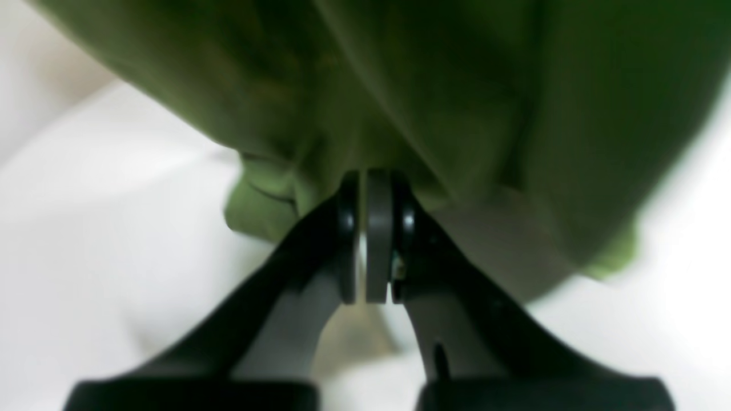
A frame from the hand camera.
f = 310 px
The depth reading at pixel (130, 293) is 22.1 cm.
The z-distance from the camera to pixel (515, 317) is 6.0 cm.
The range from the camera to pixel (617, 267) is 13.4 cm.
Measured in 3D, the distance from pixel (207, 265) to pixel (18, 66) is 37.0 cm.
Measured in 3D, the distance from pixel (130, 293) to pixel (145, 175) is 11.0 cm.
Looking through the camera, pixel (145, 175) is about 27.7 cm away.
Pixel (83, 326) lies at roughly 22.1 cm from the camera.
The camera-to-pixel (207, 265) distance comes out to 21.0 cm.
